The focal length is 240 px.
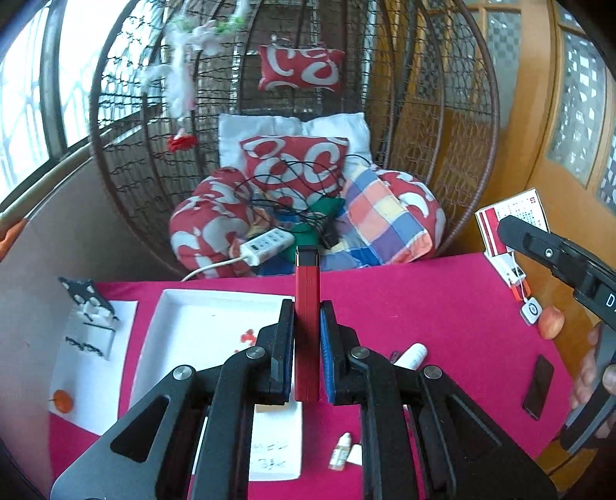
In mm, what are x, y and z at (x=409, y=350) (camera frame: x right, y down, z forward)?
(171, 163, 337)

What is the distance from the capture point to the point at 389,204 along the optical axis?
575mm

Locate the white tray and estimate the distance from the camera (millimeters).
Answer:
(185, 331), 361 millimeters

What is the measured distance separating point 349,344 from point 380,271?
1.451ft

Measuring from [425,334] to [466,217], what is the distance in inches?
13.05

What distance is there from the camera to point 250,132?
2.419 feet

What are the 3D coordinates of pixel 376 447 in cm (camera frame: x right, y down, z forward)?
(1.7, 4.6, 4.0)

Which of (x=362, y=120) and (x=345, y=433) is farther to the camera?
(x=362, y=120)

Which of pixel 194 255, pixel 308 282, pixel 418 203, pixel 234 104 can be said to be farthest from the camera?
pixel 234 104

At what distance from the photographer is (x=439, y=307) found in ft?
1.41

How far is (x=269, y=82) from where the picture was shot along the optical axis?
0.67m

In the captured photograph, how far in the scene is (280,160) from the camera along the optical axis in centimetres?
73.2

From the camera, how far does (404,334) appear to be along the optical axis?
1.274 feet

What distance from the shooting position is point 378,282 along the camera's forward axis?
0.48m

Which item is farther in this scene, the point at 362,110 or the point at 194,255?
the point at 362,110

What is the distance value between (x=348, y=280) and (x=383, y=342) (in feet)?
0.49

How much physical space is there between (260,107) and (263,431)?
3.167 feet

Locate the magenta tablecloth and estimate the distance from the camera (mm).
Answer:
(443,308), 429 mm

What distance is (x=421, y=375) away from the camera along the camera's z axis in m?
0.06
